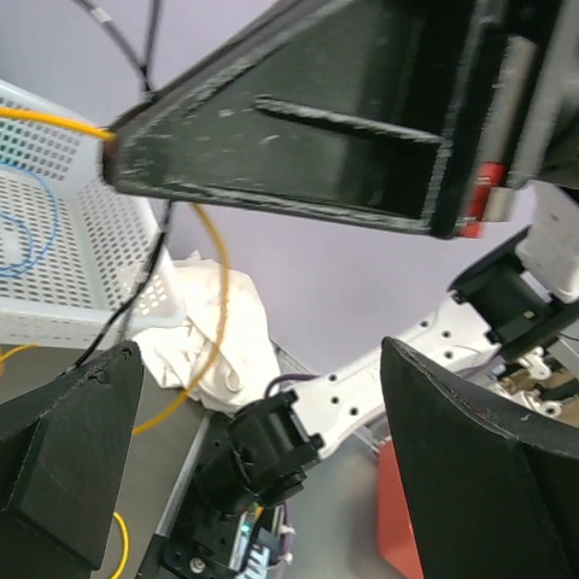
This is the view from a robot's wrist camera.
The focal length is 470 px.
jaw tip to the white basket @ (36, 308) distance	29 cm.
